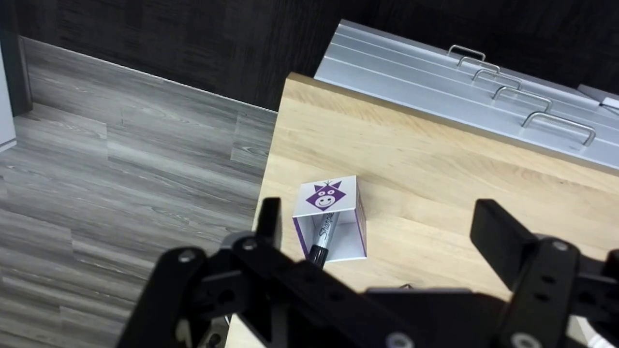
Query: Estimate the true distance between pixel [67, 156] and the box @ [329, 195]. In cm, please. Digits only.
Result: 158
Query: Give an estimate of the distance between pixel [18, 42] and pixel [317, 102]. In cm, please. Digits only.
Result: 148
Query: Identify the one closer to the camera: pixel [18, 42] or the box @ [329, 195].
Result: box @ [329, 195]
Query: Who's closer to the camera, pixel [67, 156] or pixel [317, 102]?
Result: pixel [317, 102]
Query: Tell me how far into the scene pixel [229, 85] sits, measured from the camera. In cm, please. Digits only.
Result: 133
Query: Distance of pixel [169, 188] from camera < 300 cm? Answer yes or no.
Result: Yes
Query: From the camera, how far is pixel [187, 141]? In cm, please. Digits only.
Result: 147
